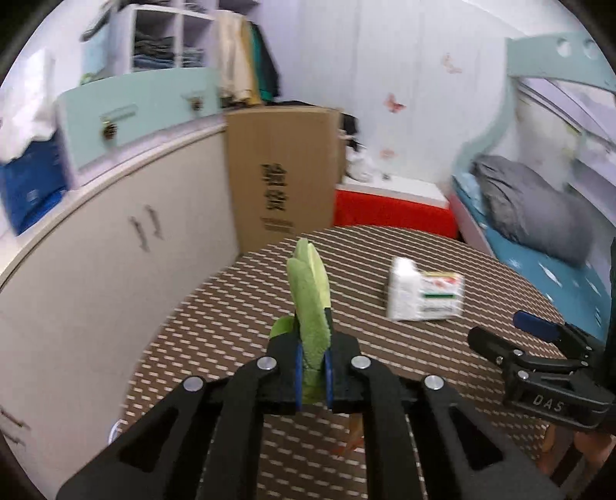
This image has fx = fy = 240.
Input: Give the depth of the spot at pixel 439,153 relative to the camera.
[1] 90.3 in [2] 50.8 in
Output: [2] 50.8 in
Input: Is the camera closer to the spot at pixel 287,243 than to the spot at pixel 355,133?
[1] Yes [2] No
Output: [1] Yes
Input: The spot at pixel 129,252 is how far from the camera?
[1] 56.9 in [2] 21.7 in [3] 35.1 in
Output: [2] 21.7 in
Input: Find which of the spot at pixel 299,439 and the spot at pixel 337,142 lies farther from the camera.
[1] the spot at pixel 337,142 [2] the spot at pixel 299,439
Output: [1] the spot at pixel 337,142
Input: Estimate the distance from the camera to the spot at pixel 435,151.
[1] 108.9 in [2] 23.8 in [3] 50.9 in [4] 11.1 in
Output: [3] 50.9 in
